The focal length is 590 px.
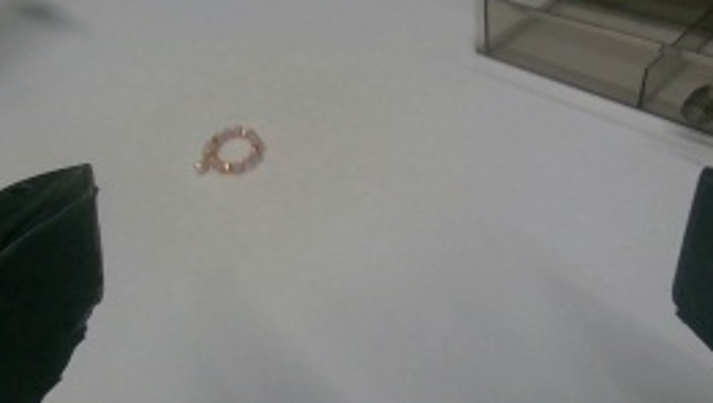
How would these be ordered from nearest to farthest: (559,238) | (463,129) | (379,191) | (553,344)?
(553,344) < (559,238) < (379,191) < (463,129)

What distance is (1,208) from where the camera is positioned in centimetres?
7.2

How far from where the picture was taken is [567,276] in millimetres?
182

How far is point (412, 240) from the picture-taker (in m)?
0.199

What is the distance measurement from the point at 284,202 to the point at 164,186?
53 millimetres

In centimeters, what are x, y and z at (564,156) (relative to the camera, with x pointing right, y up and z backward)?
(7.6, 1.7, -22.1)

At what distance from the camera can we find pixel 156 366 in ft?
0.574

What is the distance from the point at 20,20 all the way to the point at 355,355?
35.7cm

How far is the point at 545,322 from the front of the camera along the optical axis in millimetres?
171

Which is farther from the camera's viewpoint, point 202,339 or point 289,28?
point 289,28

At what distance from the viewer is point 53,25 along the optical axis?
0.371m

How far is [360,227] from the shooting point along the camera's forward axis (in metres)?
0.206

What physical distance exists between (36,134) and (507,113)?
218 mm

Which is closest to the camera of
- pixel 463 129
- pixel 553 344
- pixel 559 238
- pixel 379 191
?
pixel 553 344

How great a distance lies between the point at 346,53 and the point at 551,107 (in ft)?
0.348

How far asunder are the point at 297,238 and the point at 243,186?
0.126ft

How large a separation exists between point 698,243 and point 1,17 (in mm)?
448

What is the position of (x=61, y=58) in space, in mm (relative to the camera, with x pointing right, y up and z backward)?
(-174, 84, -333)

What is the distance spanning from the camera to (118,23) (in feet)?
1.182

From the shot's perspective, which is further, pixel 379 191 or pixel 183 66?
pixel 183 66

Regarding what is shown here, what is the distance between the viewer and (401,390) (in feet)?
0.529

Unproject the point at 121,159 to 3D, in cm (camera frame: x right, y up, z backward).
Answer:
(-10.3, 1.8, -25.2)

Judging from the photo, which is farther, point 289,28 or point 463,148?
point 289,28
